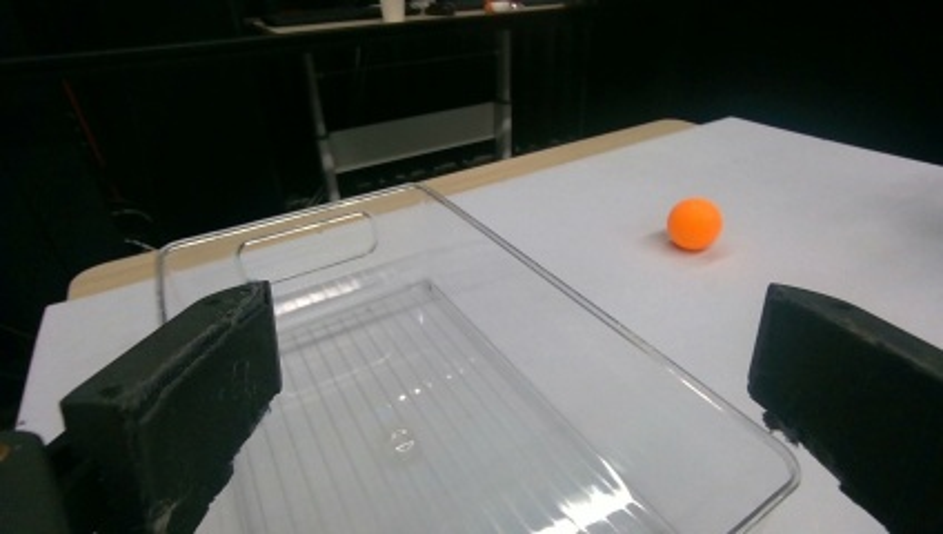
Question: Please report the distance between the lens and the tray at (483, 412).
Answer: About 25.7 centimeters.

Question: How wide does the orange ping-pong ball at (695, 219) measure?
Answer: About 3.8 centimeters across.

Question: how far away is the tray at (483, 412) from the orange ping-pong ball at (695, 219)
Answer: Straight line: 22.8 centimeters.

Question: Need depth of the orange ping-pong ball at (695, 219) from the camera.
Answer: Roughly 36.8 centimeters from the viewpoint.

